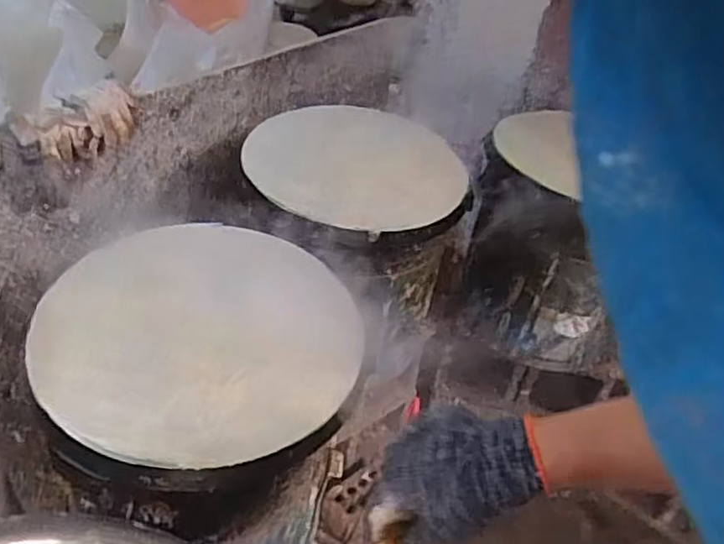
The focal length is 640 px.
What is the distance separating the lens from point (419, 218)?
3.319 ft

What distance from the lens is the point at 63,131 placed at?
3.375ft

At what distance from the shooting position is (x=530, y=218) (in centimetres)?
120.2

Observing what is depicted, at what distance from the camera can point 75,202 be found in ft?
3.689

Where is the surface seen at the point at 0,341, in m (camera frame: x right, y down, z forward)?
(-0.640, 0.123, 1.115)

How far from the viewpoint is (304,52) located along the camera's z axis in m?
1.431

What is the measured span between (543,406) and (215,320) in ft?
3.496

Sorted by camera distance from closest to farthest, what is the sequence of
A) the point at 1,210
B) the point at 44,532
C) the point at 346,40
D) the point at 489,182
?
the point at 44,532
the point at 1,210
the point at 489,182
the point at 346,40

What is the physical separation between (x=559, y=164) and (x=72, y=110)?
0.858 m

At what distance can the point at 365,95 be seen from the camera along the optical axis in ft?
5.408

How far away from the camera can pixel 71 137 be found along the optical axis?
3.404 feet

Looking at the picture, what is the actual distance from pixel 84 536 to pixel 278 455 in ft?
0.647

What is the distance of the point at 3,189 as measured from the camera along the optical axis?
1.007 m

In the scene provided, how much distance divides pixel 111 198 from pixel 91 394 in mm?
613

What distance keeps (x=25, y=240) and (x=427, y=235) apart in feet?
2.265

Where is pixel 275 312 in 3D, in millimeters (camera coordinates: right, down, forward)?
(-107, 50, 789)

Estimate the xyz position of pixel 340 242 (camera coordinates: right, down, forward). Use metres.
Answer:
(-0.033, -0.045, 0.970)

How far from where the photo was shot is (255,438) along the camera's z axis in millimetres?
660

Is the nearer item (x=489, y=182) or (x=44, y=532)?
(x=44, y=532)

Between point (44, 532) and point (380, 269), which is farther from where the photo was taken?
point (380, 269)

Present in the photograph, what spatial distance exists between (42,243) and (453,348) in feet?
2.881

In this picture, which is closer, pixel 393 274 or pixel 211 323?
pixel 211 323

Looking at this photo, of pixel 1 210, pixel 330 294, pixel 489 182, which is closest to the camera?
pixel 330 294
